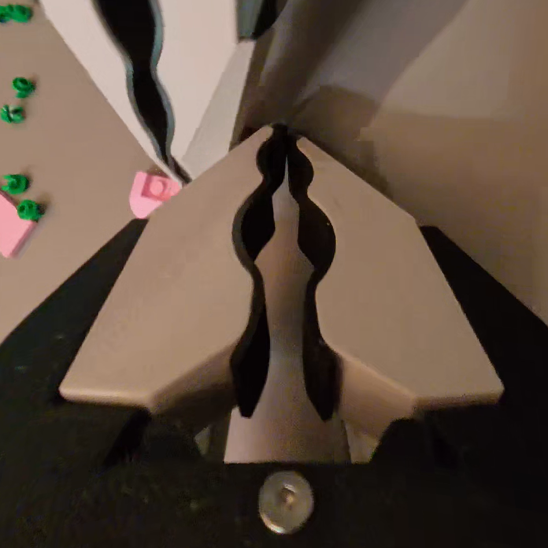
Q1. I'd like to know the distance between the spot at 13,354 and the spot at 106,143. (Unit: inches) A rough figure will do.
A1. It comes to 5 inches.

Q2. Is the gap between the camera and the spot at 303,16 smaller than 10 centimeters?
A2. no

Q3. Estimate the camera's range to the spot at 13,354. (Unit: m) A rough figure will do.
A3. Roughly 0.08 meters from the viewpoint.

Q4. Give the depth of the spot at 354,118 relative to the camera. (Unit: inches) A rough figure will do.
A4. Close to 6 inches.

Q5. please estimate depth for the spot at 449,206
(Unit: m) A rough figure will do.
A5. Maybe 0.14 meters.

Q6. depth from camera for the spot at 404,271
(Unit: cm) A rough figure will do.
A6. Estimated at 9 centimeters.

